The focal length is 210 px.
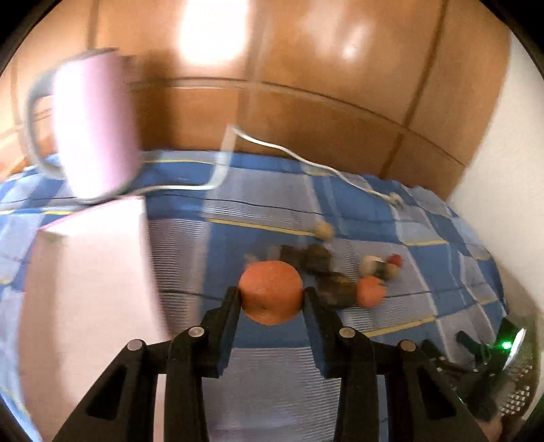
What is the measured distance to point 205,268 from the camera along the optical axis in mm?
221

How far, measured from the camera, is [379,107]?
364 millimetres

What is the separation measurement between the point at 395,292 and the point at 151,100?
1.849 ft

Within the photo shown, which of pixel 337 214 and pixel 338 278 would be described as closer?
pixel 338 278

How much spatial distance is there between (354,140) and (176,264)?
455mm

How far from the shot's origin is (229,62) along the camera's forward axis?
0.942 ft

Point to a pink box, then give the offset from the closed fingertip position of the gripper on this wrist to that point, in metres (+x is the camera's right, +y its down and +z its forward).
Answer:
(92, 272), offset (-0.209, 0.006, 0.046)

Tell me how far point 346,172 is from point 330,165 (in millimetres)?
51

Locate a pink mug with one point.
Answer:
(95, 126)

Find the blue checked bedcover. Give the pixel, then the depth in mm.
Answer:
(272,210), 314 mm

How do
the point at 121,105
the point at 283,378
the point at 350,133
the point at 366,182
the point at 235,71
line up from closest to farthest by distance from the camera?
the point at 283,378 → the point at 121,105 → the point at 235,71 → the point at 350,133 → the point at 366,182

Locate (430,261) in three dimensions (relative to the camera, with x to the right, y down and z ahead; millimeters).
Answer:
(316, 49, 321)

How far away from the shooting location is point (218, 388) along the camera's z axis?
140 millimetres

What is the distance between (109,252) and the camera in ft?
0.653

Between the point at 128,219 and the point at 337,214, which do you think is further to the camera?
the point at 337,214

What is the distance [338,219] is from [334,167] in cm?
20.8

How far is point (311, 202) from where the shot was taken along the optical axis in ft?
1.155

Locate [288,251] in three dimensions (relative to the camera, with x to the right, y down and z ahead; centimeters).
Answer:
(2.0, 1.5, 22.9)

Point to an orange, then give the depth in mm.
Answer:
(270, 292), 120 mm

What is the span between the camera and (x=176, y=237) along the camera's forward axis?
0.780 ft

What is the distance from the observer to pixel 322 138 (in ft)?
1.397
